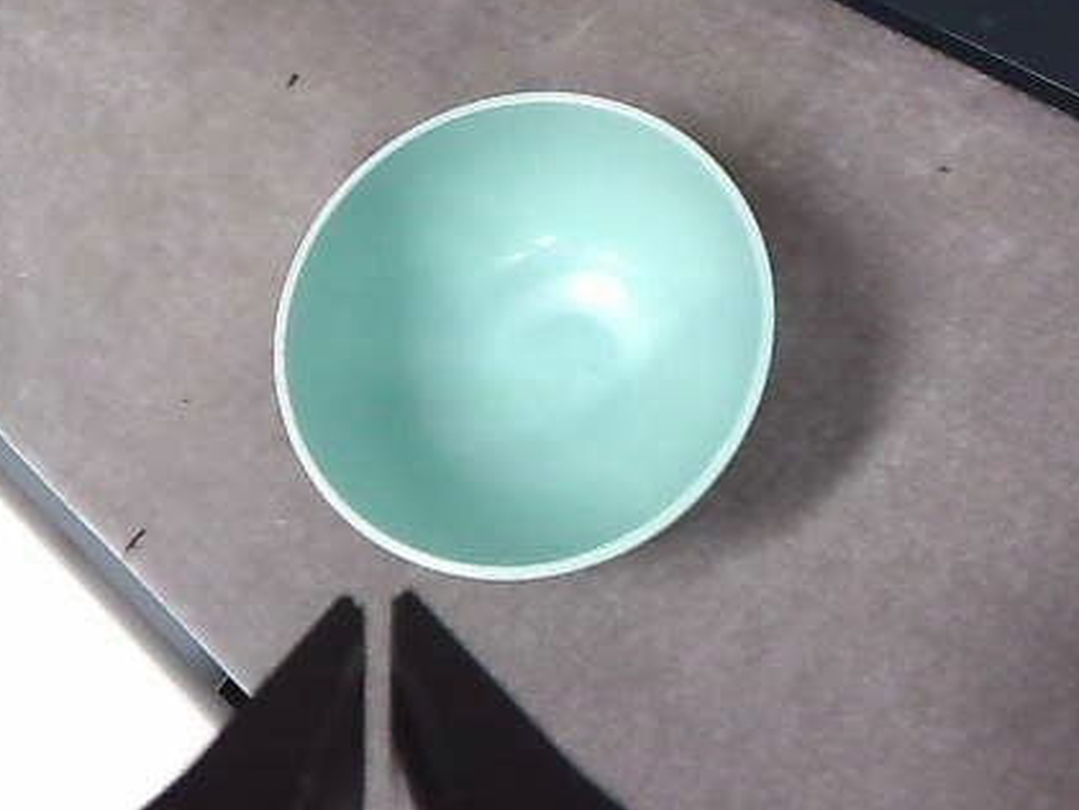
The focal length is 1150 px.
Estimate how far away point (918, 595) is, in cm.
27.3
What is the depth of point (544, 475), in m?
0.307
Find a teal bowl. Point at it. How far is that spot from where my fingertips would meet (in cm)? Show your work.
Where the fingertips would meet: at (380, 632), depth ~ 12.3 cm
Teal bowl: at (526, 334), depth ~ 32.4 cm
Forward = object depth - fingertip depth = 32.4 - 12.3 = 20.1 cm
Right of the fingertips ~ 4.3 cm
Down from the fingertips ~ -3.6 cm
Distance = sqrt(forward**2 + right**2 + down**2) = sqrt(20.1**2 + 4.3**2 + (-3.6)**2) = 20.9 cm
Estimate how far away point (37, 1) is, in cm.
43.4
